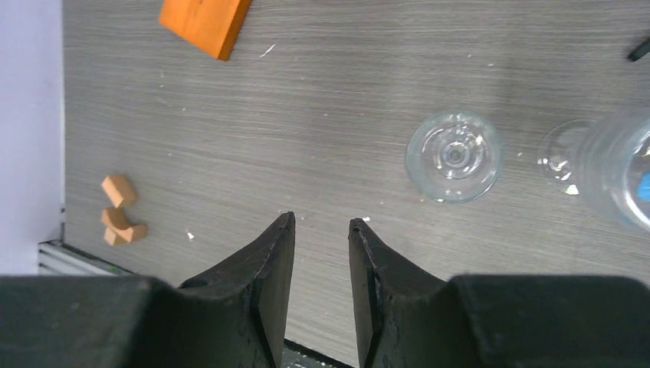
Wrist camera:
how far away is point [392, 204] from the camera in this shot
Report lengths in cm. Approximately 37.2 cm
farther from camera: point [159, 215] or point [406, 37]? Point [159, 215]
Between point [228, 61] and point [169, 228], which is further from where the shot was taken? Point [169, 228]
